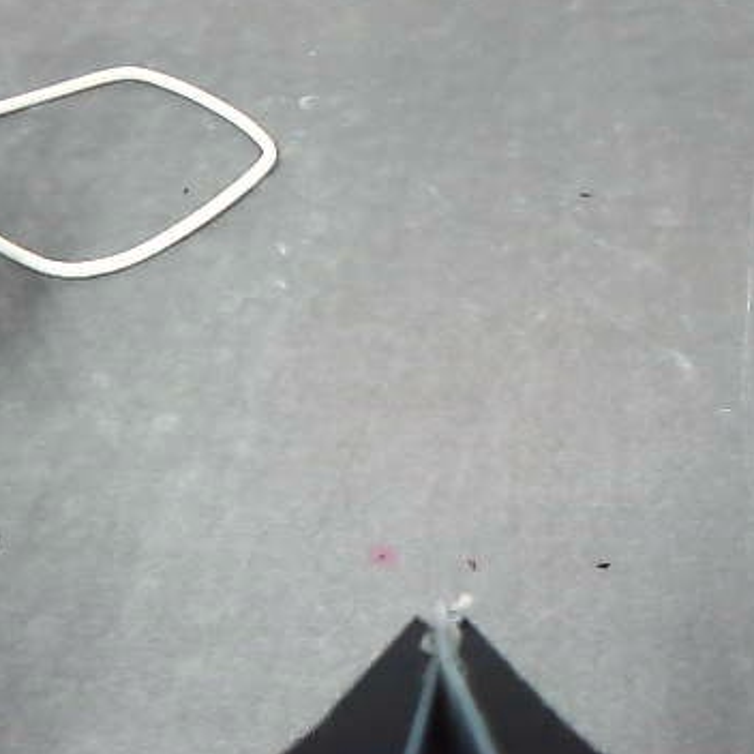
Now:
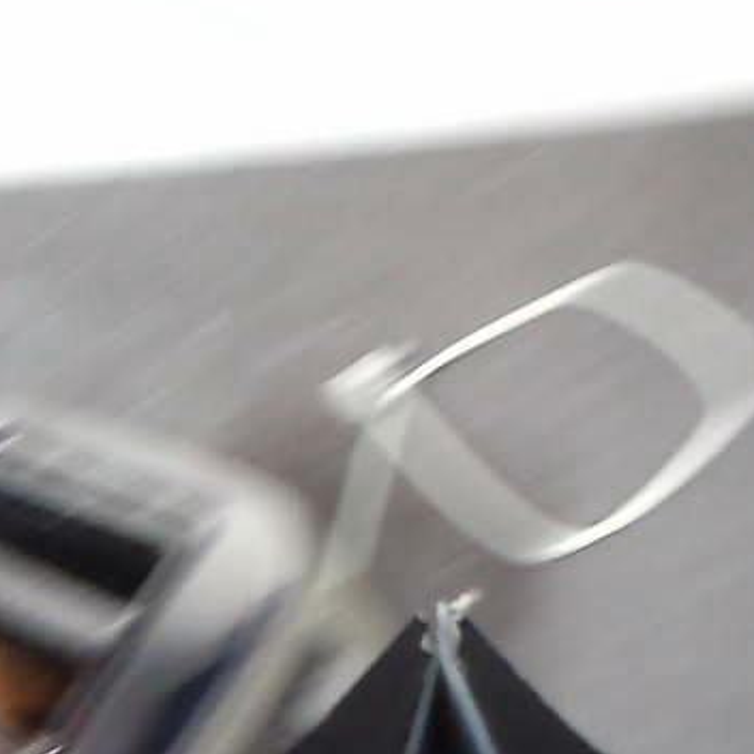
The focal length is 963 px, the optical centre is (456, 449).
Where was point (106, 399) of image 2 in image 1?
out of view
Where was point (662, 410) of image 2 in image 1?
[173, 176]
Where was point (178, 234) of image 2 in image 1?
out of view
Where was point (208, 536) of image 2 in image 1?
out of view
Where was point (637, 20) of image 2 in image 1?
out of view
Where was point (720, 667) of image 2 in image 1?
[207, 374]
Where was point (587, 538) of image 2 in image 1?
[78, 277]
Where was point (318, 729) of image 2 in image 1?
on the gripper
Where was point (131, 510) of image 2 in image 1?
out of view
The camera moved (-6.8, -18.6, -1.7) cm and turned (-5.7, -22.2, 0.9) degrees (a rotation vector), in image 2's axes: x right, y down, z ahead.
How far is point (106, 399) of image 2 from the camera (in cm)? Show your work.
In image 1: out of view, so can't triangulate
Depth ≈ 72.8 cm
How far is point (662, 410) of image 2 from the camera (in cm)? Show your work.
In image 1: (173, 176)
Lens distortion: small
Without the rotation = (173, 176) rotated by (5.7, 22.2, -0.9) degrees = (547, 82)
Parallax in y = 82 − 410 = -328 px
Pixels from centre = 82 − 449 = -367 px
Depth = (focal length × move down − pixels from centre × move ahead) ÷ parallax = (963 × (-18.6) − (-367) × (-1.7)) ÷ (-328) = (-17911.8 − 623.9) ÷ (-328) = -18535.7 ÷ (-328) = 56.5 cm
